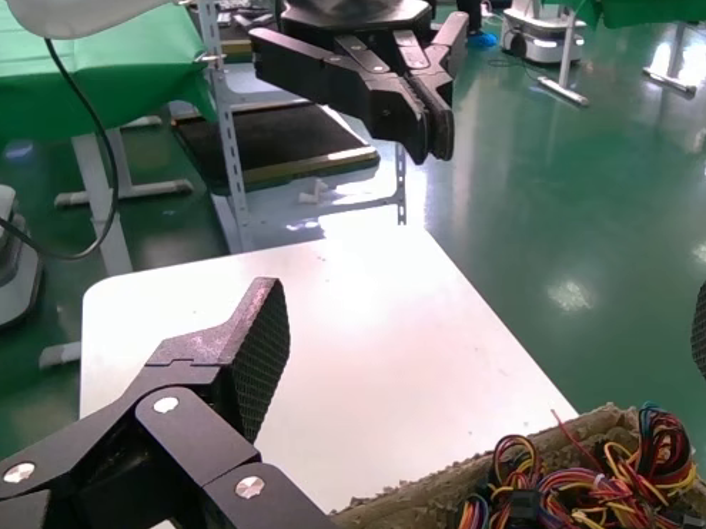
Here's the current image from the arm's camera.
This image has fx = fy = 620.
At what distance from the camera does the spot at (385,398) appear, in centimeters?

85.1 centimeters

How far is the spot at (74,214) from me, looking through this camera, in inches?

110.3 inches

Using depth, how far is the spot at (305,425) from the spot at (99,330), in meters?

0.385 meters

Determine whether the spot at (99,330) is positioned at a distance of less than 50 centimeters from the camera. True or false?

false

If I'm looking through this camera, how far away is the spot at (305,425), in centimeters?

82.7 centimeters

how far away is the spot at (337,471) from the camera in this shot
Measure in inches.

30.0 inches

